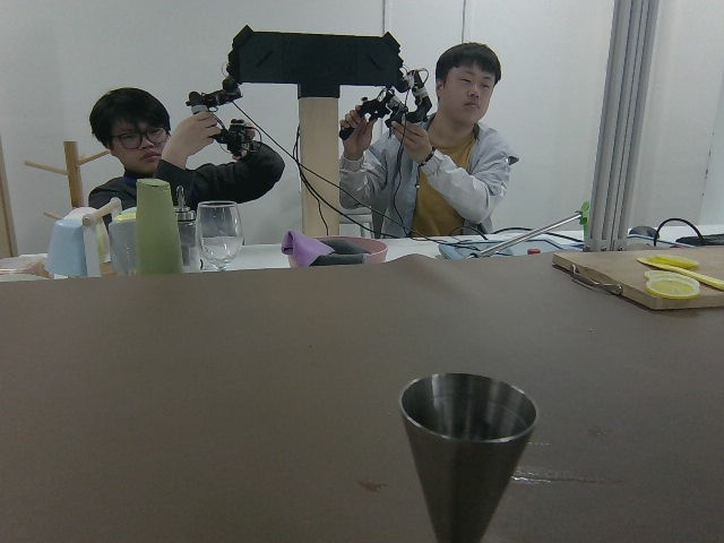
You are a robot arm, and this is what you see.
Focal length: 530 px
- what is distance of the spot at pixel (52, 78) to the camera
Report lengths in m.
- Approximately 2.245 m
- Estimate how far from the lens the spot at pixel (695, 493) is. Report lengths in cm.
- Approximately 31.1 cm
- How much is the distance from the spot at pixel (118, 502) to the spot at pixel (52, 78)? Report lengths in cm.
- Approximately 247.4 cm
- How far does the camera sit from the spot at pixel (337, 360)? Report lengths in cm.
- Approximately 49.2 cm
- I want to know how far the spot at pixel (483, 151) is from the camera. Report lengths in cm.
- Approximately 165.5 cm
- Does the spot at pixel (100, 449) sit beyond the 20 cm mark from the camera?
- Yes
